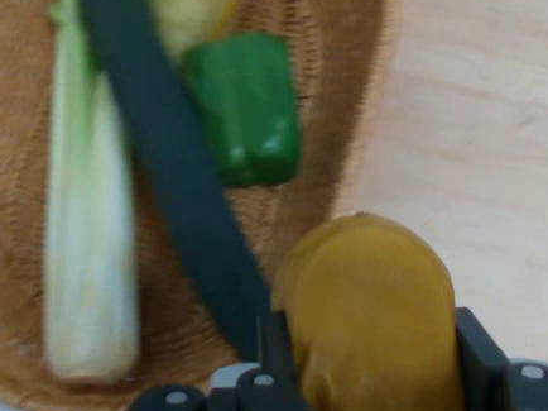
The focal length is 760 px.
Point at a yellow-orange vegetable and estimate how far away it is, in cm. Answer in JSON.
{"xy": [375, 343], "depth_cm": 16.8}
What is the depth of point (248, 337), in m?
0.37
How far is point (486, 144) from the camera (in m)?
0.50
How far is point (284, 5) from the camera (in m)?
0.50
